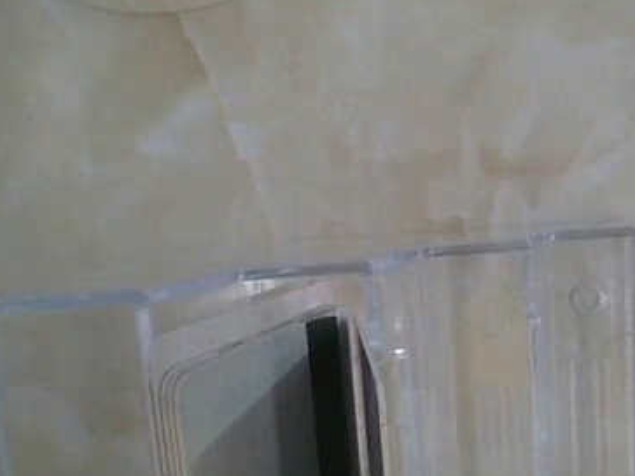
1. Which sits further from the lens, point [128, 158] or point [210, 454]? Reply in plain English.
Looks like point [128, 158].
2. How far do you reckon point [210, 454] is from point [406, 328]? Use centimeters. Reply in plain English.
I get 8.6 cm.
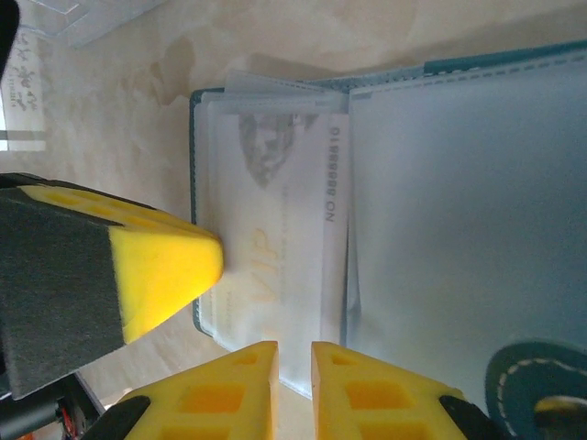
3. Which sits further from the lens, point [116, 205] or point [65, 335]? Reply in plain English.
Looks like point [116, 205].
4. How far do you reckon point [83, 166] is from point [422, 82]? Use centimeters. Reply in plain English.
I get 25.9 cm.
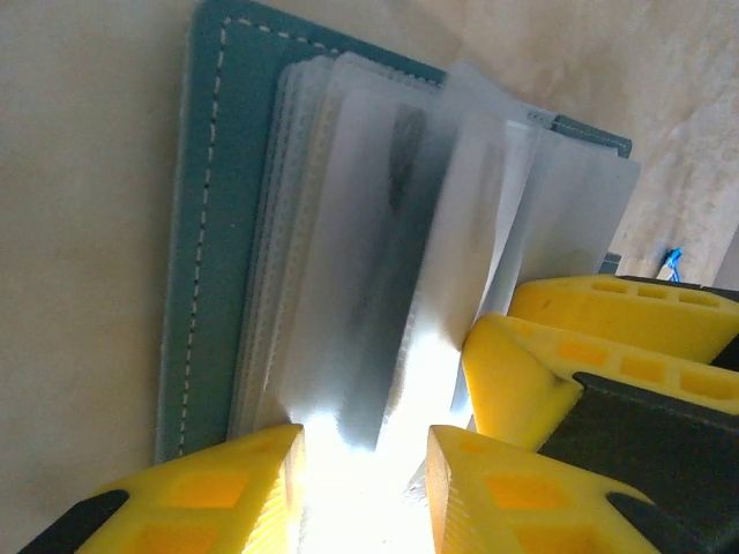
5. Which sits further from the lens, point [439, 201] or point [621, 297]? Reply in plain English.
Looks like point [621, 297].
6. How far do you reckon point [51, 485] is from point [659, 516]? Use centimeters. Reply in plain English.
I get 8.9 cm.
